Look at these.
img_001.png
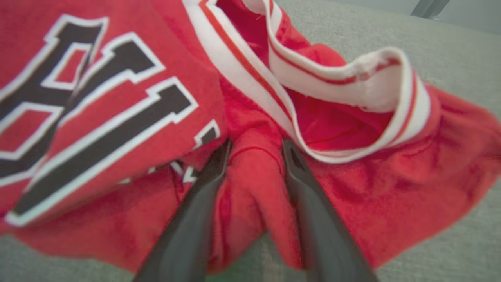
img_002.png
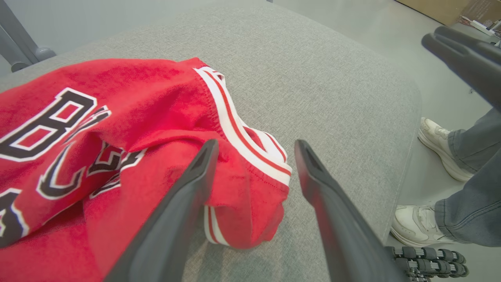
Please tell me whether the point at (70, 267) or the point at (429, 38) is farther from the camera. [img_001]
The point at (429, 38)

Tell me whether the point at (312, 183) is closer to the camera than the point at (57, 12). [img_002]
Yes

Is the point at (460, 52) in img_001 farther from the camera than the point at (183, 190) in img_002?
Yes

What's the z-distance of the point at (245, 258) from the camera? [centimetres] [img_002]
15.1 cm

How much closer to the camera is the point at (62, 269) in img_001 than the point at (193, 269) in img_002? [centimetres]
6.1 cm

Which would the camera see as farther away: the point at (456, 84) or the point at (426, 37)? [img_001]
The point at (426, 37)

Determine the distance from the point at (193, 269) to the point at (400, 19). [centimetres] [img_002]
277.2 cm

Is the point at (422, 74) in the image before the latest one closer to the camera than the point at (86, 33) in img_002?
Yes

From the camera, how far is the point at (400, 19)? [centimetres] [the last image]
194.0 cm

